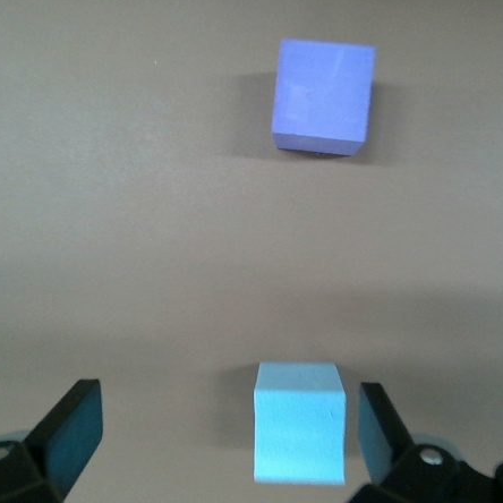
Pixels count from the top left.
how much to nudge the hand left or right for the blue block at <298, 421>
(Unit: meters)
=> Roughly 0.035 m to the right for the blue block at <298, 421>.
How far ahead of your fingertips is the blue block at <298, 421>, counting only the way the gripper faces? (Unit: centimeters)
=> About 11.2 cm, forward only.
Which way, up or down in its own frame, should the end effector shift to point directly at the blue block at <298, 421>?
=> In the tool frame, the vertical direction toward the blue block at <298, 421> is down.
